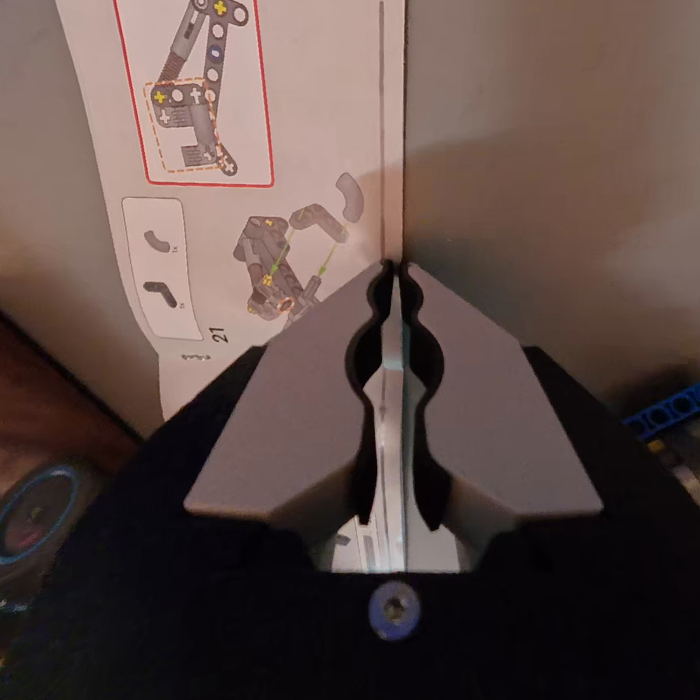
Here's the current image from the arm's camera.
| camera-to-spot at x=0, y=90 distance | 15.4 cm. |
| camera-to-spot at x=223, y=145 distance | 14.3 cm. |
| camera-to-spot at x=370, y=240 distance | 14.5 cm. |
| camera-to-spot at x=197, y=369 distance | 18.9 cm. |
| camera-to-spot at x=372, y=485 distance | 8.3 cm. |
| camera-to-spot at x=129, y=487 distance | 7.4 cm. |
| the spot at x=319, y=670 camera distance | 4.9 cm. |
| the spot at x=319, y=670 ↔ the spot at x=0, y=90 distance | 19.8 cm. |
